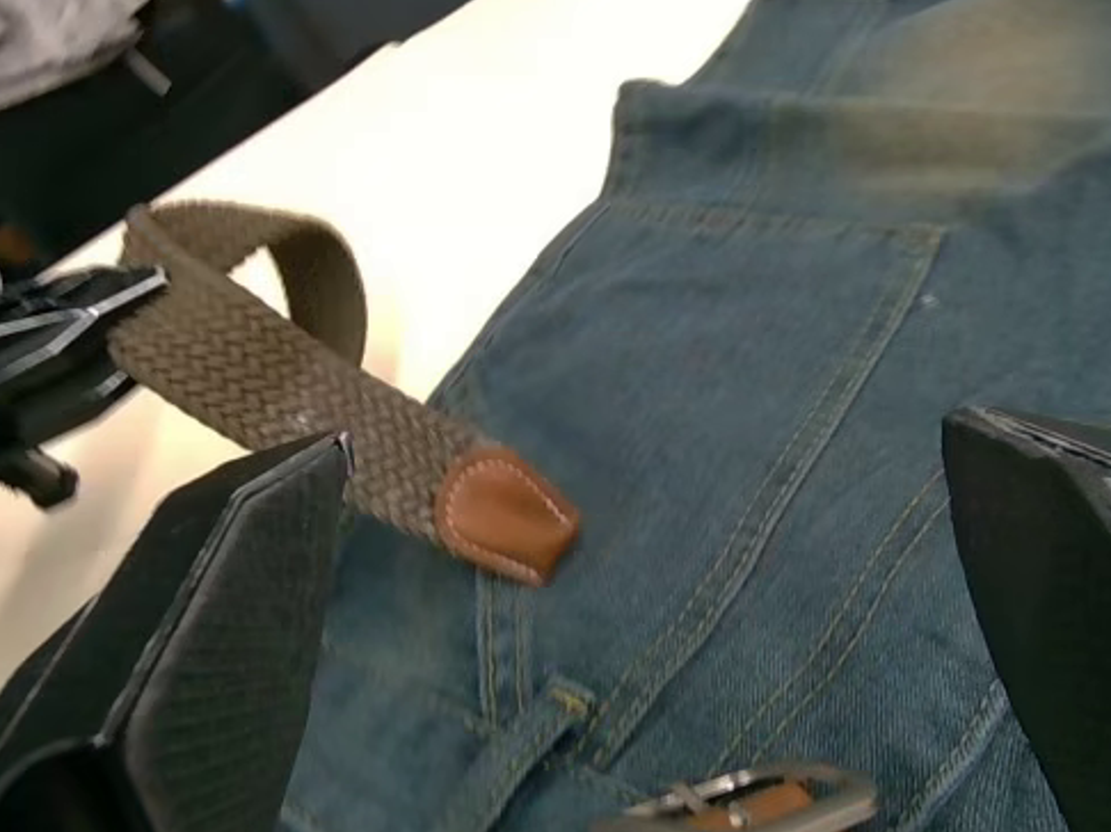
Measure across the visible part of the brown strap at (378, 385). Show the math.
Actual size ≈ 13.0 cm
Edges: (124, 248), (529, 466)
Apparent size = √((529 - 124)² + (466 - 248)²) = 460 px
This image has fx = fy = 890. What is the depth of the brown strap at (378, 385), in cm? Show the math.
Distance = focal length · actual size / apparent size = 890 · 13.0 / 460 = 25.2 cm
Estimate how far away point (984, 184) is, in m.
0.308
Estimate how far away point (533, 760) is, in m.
0.209
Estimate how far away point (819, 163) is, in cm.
35.0
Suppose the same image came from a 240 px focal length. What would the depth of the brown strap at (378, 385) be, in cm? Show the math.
Distance = focal length · actual size / apparent size = 240 · 13.0 / 460 = 6.8 cm
